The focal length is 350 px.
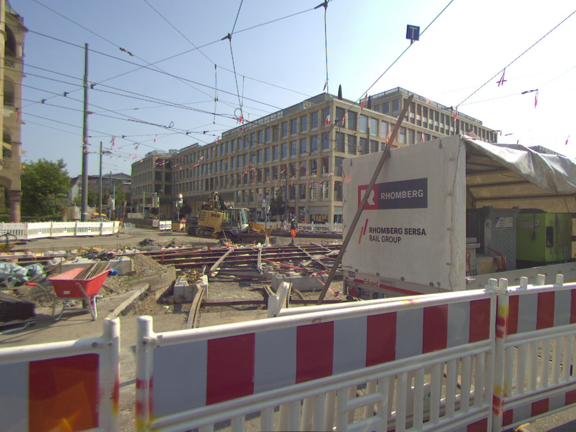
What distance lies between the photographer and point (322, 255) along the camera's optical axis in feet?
51.3

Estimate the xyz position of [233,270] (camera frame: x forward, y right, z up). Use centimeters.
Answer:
(1140, -173, -168)

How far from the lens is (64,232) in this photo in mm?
25022

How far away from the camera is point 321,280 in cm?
1035

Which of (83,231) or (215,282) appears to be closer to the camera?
(215,282)

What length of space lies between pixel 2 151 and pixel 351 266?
31.5 m

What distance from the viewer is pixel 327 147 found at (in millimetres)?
54884

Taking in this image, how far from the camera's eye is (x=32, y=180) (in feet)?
173

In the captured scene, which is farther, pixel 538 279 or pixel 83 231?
pixel 83 231

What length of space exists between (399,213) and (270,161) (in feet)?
210

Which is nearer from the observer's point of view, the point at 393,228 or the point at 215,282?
the point at 393,228

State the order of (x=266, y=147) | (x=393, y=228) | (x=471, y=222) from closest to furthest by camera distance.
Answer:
(x=393, y=228)
(x=471, y=222)
(x=266, y=147)

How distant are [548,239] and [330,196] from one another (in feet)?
162

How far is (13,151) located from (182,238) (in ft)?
45.4

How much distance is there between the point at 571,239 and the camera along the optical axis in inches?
231

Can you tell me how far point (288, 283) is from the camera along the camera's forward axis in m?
10.1

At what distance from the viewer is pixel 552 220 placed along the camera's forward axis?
18.1 ft

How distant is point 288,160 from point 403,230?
59.1 metres

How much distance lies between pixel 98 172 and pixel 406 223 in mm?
40039

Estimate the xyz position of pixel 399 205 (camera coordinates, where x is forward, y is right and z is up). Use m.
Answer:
(4.61, 1.46, 0.13)

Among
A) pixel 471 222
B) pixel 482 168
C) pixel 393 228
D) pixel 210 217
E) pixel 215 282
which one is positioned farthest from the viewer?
pixel 210 217

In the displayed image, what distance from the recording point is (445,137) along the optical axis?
3.98m

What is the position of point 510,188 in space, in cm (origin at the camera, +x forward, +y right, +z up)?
(663, 425, 51)
